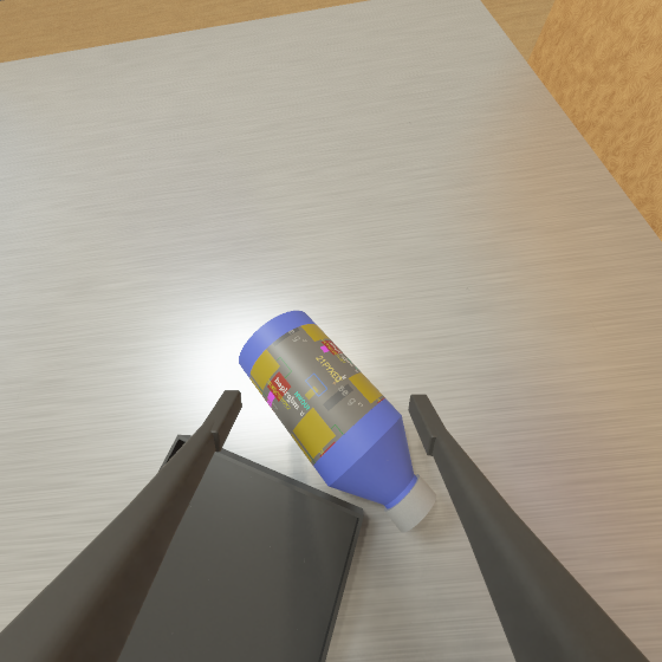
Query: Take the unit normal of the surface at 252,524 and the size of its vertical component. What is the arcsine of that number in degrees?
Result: about 90°
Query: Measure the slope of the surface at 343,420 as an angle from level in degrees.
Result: about 0°
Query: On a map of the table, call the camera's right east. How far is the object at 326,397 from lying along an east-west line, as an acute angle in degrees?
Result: about 49°
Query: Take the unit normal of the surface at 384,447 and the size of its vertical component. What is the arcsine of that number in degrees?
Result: about 53°
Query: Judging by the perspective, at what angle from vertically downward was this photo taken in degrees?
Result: about 24°
